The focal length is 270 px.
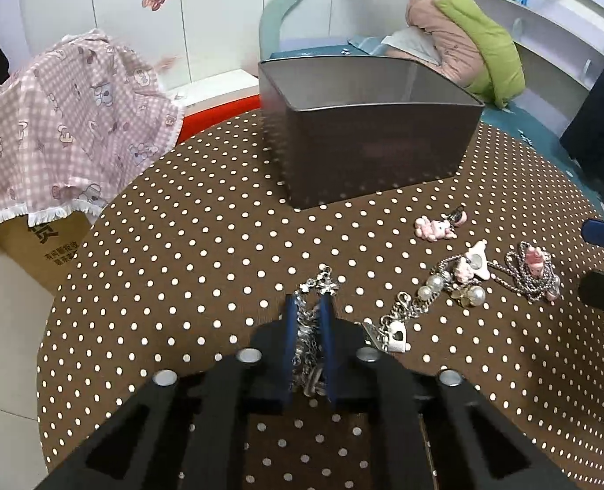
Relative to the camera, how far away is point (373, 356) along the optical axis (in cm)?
7.8

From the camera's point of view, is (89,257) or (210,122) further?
(210,122)

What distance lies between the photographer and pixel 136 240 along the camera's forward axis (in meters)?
0.156

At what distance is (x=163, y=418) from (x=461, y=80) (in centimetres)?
135.5

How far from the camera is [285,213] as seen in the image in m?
0.168

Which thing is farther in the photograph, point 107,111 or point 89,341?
point 107,111

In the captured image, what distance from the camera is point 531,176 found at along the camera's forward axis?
205 mm

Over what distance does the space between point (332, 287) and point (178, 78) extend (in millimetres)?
1372

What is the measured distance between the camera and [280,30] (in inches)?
41.77

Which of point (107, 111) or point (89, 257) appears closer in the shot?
point (89, 257)

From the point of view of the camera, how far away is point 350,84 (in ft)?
0.648

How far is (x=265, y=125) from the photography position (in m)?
0.188

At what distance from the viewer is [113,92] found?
64.3 centimetres

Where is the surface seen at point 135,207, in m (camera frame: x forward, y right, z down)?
(0.171, -0.123, -0.027)

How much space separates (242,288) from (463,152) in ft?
0.610

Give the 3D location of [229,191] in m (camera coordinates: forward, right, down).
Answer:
(0.179, -0.050, -0.037)

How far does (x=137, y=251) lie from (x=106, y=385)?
86 millimetres
